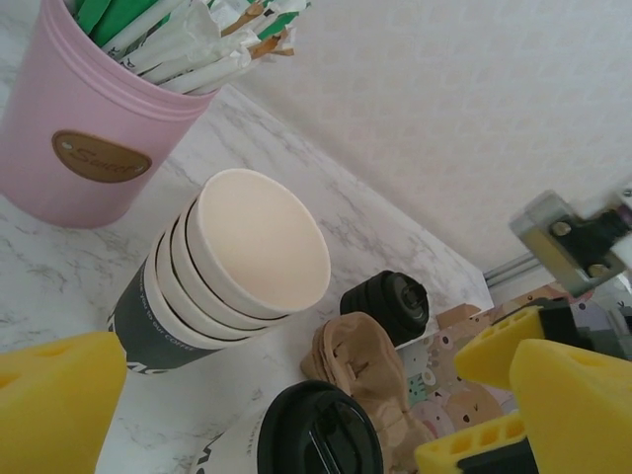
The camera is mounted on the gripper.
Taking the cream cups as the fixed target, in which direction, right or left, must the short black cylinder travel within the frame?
left
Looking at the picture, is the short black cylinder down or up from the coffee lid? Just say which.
up
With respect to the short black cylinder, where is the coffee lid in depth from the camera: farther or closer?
closer
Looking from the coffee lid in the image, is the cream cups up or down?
up
